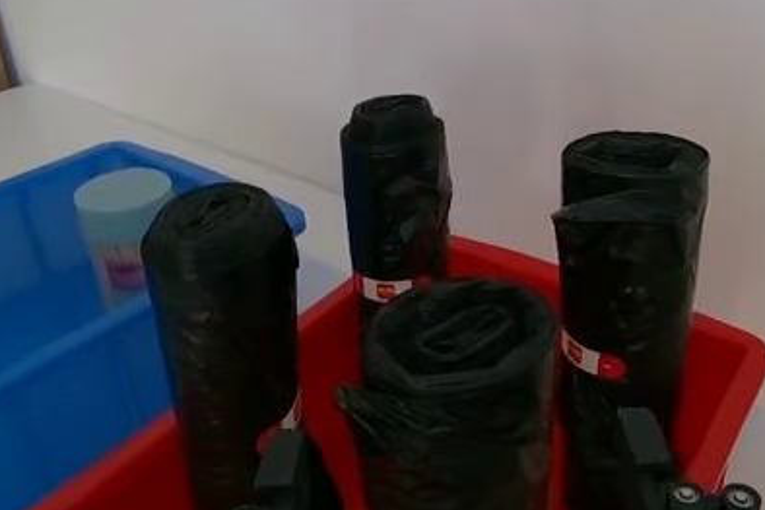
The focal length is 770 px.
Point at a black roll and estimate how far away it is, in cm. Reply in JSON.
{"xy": [449, 412], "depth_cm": 15.6}
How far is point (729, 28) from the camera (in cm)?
36.2
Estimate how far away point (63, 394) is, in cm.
31.5
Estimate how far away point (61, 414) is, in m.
0.317
